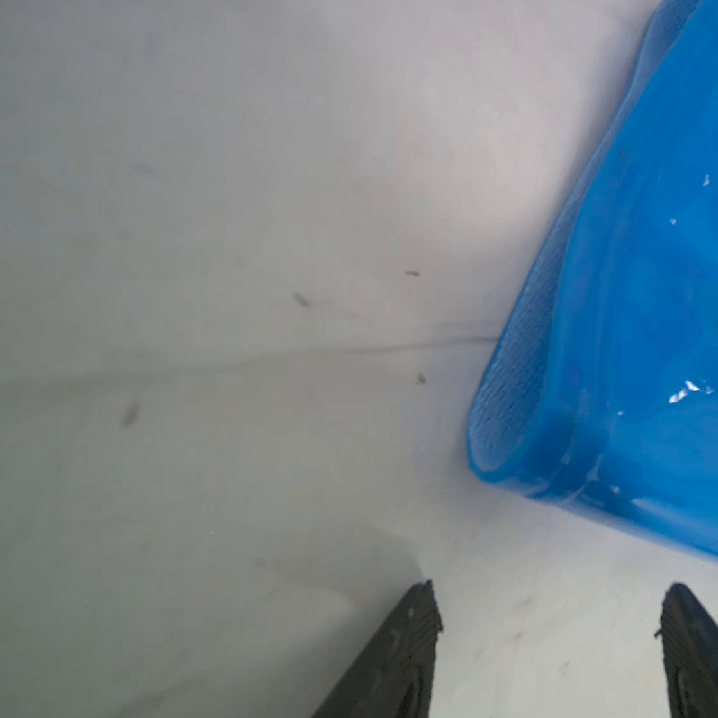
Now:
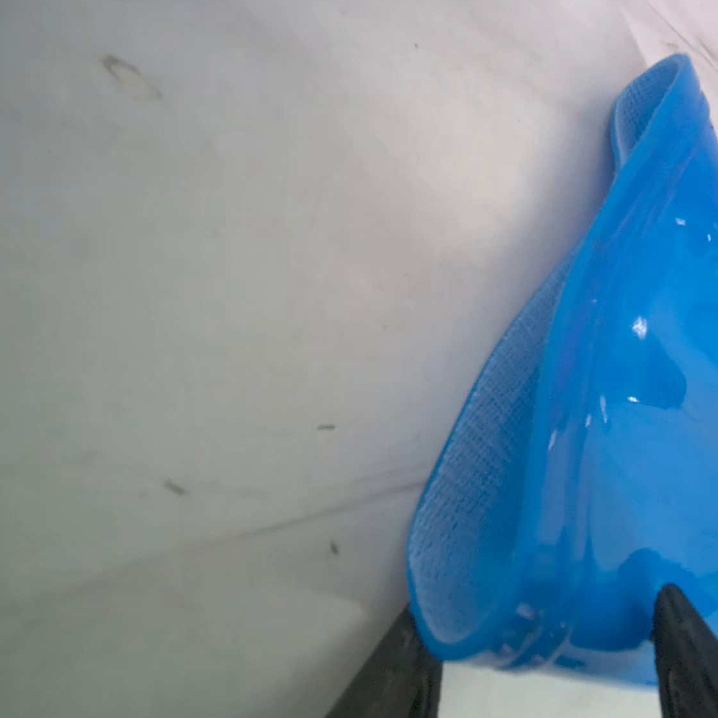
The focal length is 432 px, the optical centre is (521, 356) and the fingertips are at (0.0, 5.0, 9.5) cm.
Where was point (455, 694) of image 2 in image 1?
[521, 529]
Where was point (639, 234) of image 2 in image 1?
[671, 127]
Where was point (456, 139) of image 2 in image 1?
[513, 32]
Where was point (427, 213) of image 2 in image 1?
[490, 97]
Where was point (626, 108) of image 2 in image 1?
[667, 10]
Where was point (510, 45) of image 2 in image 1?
out of view
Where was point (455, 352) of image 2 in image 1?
[516, 226]
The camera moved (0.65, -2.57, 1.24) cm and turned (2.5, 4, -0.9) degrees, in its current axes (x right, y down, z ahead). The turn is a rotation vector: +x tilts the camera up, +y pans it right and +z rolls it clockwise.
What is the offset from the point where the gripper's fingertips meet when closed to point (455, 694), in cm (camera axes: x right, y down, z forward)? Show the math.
Same point in image 1: (521, 529)
Lens distortion: small
Corrected for the turn = (521, 529) rotated by (-2.5, -4, 0.9) degrees = (488, 552)
Parallax in y = 552 - 694 = -142 px
Pixels from centre = 552 - 356 = 196 px
Depth = (focal length · move down - pixels from centre · move ahead) / parallax = (432 · (-2.57) - 196 · 1.24) / (-142) = (-1110.24 - 243.04) / (-142) = -1353.28 / (-142) = 9.5 cm
Right of the camera ≈ -1.5 cm
Down from the camera ≈ 7.0 cm
From the fingertips = (right, down, depth) - fingertips = (-1.5, 7.0, 9.5) - (0.0, 5.0, 9.5) = (-1.5, 2.0, 0.0) cm
Is that point where the fingertips would close? maybe
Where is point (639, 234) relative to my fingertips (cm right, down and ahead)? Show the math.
Same point in image 1: (671, 127)
Lens distortion: small, but non-square pixels can throw off triangulation
Estimated depth ≈ 11.6 cm
Right of the camera ≈ 3.2 cm
Down from the camera ≈ -3.0 cm
From the fingertips = (right, down, depth) - fingertips = (3.2, -3.0, 11.6) - (0.0, 5.0, 9.5) = (3.2, -8.0, 2.1) cm
Is that point where the fingertips would close? no
